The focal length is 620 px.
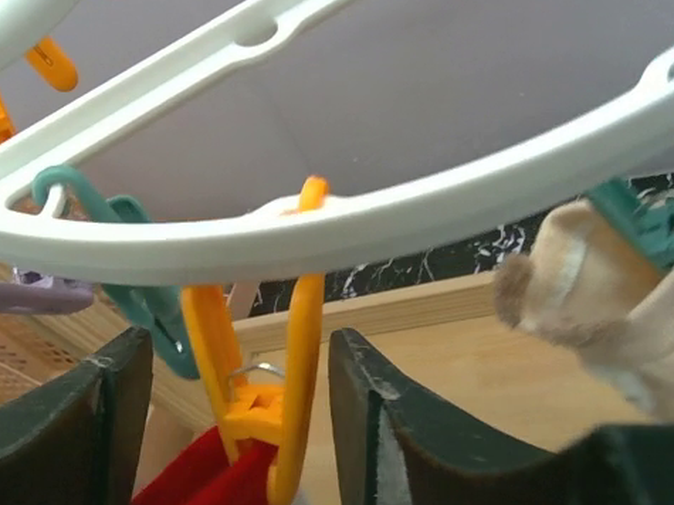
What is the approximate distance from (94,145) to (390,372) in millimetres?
79

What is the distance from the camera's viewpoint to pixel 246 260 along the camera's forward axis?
105 millimetres

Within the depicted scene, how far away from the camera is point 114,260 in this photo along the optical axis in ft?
0.35

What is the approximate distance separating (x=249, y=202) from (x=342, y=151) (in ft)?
0.56

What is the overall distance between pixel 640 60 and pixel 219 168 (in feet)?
1.56

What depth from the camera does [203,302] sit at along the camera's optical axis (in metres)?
0.12

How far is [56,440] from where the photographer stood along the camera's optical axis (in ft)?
0.25

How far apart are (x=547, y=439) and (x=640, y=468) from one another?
0.52 meters

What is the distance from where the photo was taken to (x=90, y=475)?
0.294 ft

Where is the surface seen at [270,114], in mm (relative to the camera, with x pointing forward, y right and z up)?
(706, -78, 158)

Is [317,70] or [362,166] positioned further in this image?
[362,166]

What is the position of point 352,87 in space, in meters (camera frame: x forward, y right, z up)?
(0.655, 0.014, 0.173)

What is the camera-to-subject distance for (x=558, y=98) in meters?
0.61

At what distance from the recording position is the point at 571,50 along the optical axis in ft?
1.89

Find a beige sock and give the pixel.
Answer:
(632, 307)

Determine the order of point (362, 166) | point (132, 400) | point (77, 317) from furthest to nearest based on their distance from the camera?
1. point (362, 166)
2. point (77, 317)
3. point (132, 400)

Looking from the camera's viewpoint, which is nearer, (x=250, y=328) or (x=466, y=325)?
(x=466, y=325)

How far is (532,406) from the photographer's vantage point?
533 mm

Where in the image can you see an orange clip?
(268,392)
